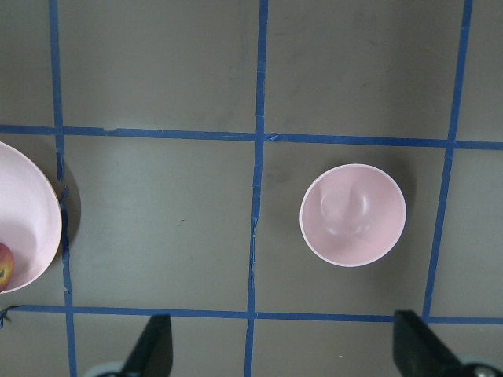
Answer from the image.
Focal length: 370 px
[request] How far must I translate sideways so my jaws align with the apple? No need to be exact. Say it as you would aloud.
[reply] left by twelve inches
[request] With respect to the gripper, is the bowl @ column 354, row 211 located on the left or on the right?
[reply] right
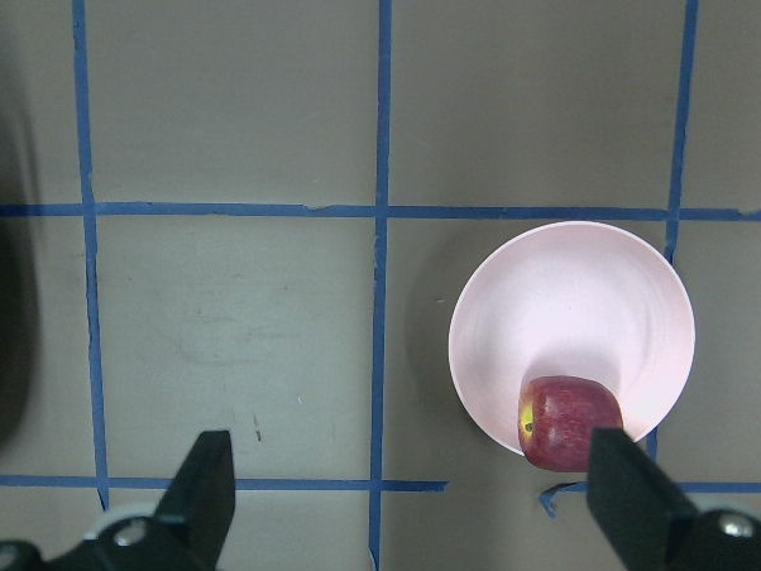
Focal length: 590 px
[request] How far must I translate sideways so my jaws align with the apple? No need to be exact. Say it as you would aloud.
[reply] right by five inches
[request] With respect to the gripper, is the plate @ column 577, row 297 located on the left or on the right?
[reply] right
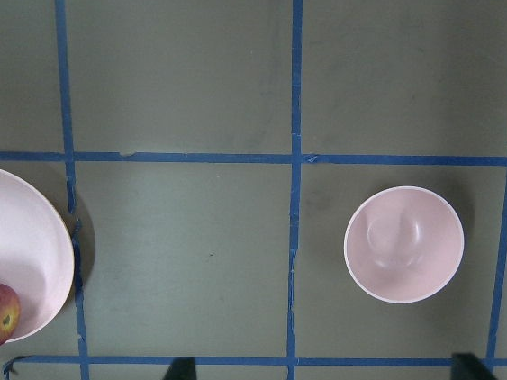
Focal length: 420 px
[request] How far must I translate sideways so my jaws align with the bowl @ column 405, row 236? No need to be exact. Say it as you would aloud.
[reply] right by four inches
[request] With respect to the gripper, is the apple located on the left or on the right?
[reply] left
